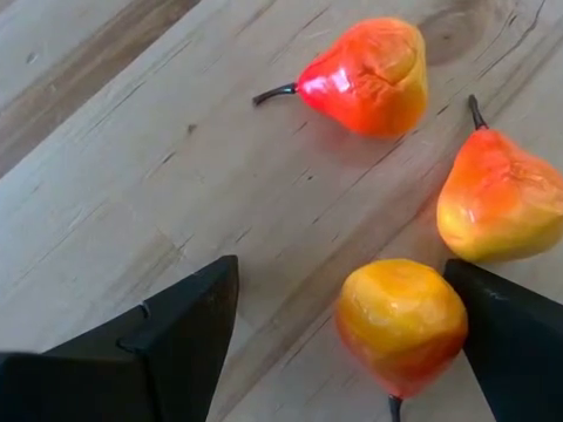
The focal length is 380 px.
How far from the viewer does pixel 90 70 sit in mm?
123

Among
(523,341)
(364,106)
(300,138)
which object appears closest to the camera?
(523,341)

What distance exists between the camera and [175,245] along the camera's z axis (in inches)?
4.47

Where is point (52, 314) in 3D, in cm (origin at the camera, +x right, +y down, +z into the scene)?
(-6.6, 3.0, 11.3)

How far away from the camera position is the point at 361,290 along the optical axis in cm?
9.1

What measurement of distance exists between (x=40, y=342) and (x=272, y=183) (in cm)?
8.1

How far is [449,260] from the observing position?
0.337ft

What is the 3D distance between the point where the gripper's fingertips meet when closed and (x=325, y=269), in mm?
6

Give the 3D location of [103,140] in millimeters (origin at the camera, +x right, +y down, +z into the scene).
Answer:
(-54, -22, 119)

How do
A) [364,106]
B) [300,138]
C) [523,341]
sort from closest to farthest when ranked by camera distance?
[523,341], [364,106], [300,138]

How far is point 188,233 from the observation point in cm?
11.4

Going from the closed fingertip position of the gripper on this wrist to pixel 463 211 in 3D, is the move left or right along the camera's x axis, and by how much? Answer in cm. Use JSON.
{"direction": "right", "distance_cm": 2.7}

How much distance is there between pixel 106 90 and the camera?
12.1cm

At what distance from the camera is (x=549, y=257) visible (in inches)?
4.15

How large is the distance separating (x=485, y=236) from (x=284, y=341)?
6.1 centimetres

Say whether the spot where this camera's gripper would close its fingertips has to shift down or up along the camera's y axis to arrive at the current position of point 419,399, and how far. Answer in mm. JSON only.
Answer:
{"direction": "down", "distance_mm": 33}

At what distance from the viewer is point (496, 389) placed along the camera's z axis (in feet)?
0.258

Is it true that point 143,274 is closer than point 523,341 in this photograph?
No

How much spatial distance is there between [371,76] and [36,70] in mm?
104

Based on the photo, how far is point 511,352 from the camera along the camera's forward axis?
7.3cm

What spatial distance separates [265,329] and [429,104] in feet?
0.274

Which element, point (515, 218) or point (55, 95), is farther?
point (55, 95)

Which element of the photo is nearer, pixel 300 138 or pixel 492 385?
pixel 492 385

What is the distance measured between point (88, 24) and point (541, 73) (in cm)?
14.4

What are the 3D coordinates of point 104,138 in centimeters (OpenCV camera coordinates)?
(-5.4, -2.2, 11.9)

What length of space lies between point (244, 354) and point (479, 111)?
10.1 cm

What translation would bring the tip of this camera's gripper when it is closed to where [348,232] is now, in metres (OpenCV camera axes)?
(0.003, -0.014, 0.002)
